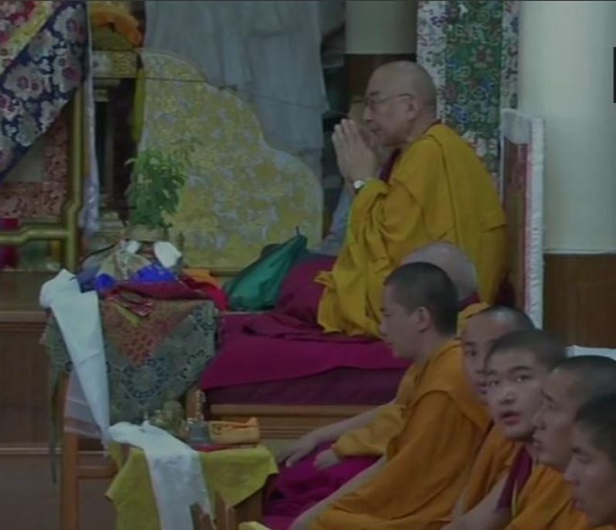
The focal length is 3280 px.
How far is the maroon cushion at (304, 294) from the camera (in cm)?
1036.7
